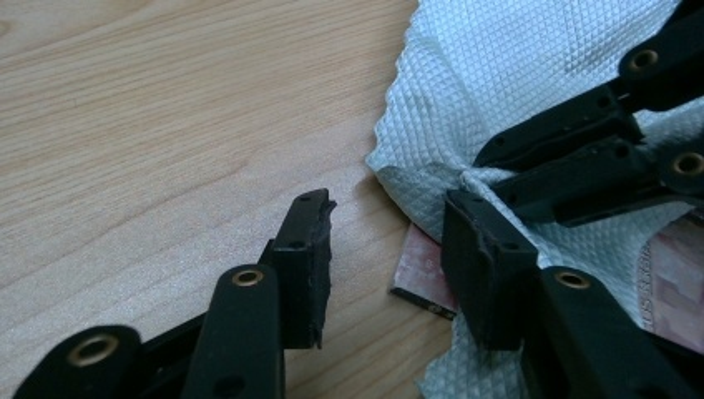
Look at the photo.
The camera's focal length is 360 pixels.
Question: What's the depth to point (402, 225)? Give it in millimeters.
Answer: 116 millimeters

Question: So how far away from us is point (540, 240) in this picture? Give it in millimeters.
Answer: 99 millimeters

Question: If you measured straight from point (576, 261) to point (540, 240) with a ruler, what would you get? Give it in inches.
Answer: 0.5 inches

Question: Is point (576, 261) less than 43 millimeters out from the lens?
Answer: no

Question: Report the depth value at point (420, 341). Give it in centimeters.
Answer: 10.2 centimeters

